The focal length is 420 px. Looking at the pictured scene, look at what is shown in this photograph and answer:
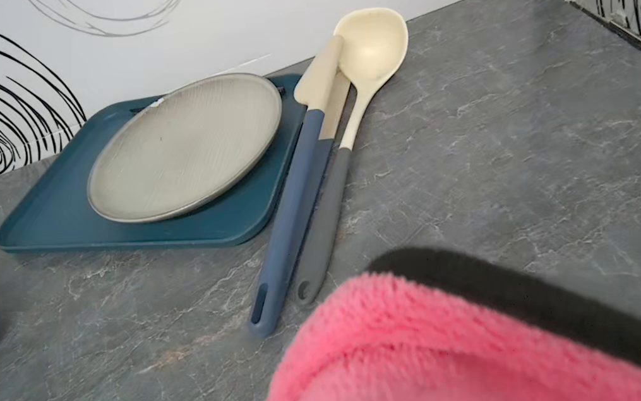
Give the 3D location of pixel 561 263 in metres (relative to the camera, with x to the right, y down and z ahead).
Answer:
(0.146, 0.035, 0.249)

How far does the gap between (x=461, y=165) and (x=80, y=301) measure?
32.7 centimetres

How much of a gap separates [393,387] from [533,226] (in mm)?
247

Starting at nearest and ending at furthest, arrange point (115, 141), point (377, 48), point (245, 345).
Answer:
point (245, 345)
point (377, 48)
point (115, 141)

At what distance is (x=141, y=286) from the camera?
0.346 m

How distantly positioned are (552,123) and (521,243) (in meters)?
0.113

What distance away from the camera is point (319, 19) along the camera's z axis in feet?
1.730

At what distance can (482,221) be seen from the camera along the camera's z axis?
0.938 ft

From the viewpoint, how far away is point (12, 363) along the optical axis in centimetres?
33.4

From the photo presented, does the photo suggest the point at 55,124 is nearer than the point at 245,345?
No

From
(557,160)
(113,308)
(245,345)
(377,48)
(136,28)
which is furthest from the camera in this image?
(136,28)

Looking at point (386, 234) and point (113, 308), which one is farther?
point (113, 308)

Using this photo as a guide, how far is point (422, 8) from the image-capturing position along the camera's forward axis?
0.532 meters

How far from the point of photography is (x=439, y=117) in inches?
14.54

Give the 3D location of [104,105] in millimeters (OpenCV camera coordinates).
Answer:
(-282, -116, 565)

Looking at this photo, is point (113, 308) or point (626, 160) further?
point (113, 308)

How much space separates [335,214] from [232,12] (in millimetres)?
314

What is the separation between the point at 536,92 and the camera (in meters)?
0.353

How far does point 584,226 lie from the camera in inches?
10.26

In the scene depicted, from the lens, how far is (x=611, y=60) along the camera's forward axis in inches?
13.82

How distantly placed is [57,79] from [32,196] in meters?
0.153

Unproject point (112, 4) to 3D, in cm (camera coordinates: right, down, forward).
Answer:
(-23.8, -20.9, 49.5)

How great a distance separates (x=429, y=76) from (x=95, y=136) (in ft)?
1.326
